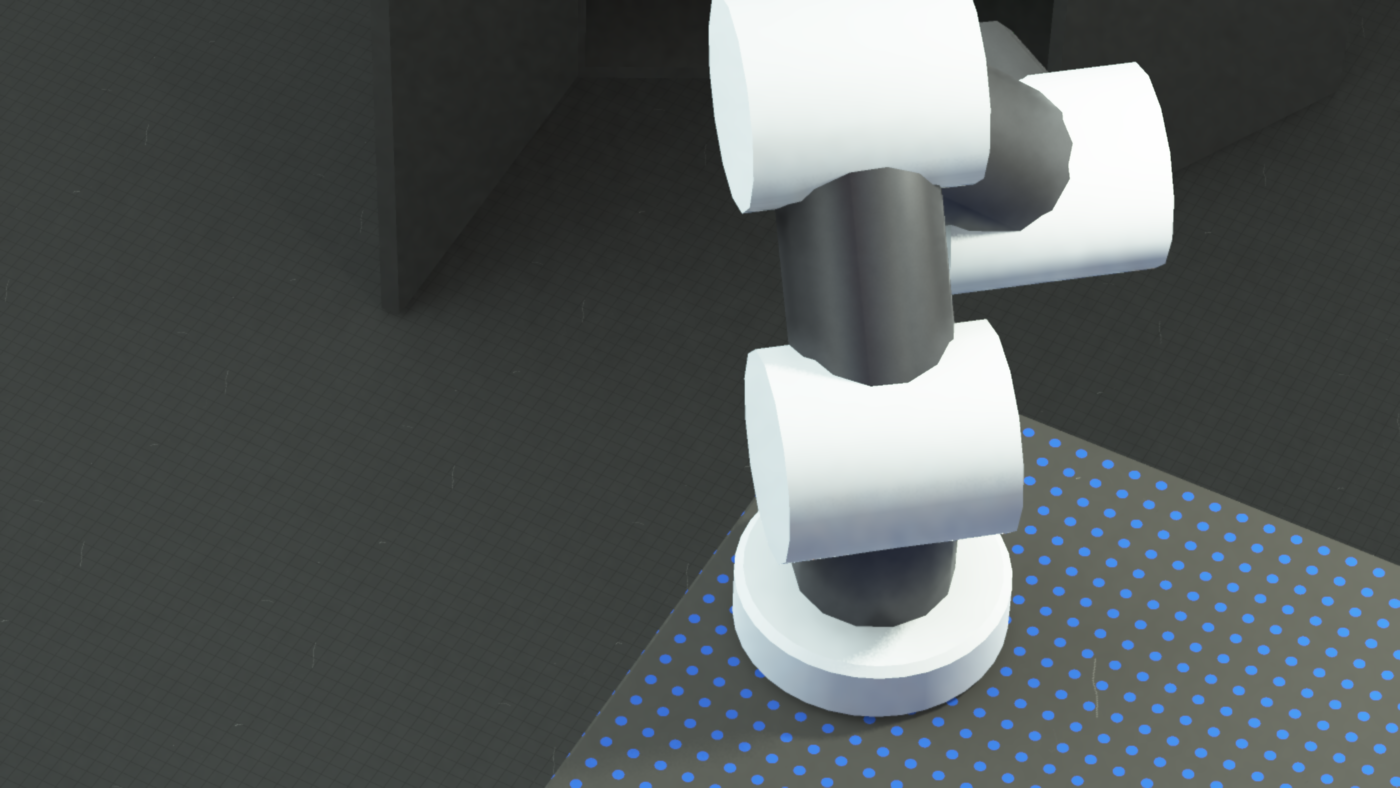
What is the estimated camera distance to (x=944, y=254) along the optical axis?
219.0 cm

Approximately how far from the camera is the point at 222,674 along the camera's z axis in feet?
10.566

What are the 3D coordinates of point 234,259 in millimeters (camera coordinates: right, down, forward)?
(-327, -94, 3480)

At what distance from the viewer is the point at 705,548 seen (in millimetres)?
3304

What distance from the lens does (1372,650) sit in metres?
2.296

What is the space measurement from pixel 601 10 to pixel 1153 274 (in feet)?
1.534

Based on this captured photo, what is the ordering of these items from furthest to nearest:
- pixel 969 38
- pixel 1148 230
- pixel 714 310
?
1. pixel 714 310
2. pixel 1148 230
3. pixel 969 38

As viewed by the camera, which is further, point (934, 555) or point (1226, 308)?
point (1226, 308)

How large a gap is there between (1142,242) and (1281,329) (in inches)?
46.27

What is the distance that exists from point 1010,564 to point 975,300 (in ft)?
3.907

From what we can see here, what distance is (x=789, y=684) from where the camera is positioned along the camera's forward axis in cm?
226.1

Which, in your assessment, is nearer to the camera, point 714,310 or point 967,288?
point 967,288

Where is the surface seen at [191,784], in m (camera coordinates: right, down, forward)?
(-0.324, 0.249, 3.158)

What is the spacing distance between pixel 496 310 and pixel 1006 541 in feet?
3.795

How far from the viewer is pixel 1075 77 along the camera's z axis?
90.89 inches

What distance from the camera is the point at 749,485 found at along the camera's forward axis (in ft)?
10.970

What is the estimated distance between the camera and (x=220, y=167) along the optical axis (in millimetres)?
3543

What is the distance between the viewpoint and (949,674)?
88.62 inches

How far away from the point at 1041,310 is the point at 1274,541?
3.703 feet

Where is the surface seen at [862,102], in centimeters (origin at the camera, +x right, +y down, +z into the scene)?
(7.0, -12.6, 214.3)

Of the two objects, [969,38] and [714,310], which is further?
[714,310]

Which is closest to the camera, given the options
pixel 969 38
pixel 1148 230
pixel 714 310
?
pixel 969 38

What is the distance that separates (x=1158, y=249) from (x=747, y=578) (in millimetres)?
247
